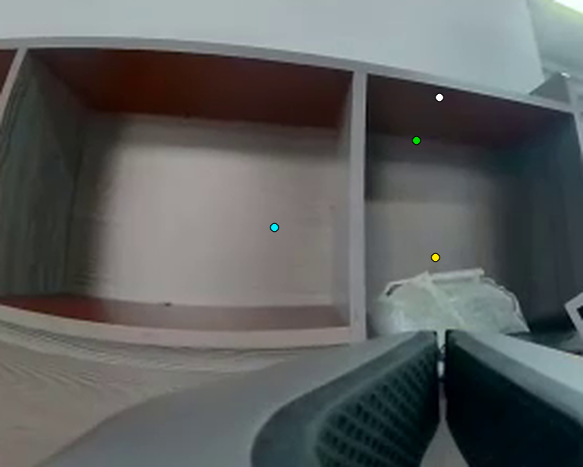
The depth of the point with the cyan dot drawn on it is 16 in.
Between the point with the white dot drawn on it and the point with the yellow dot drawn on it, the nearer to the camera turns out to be the point with the white dot drawn on it.
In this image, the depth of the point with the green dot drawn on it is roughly 15 in.
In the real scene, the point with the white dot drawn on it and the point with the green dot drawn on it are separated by 4 in, point to point.
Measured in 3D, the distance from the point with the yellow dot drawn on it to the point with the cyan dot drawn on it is 8 in.
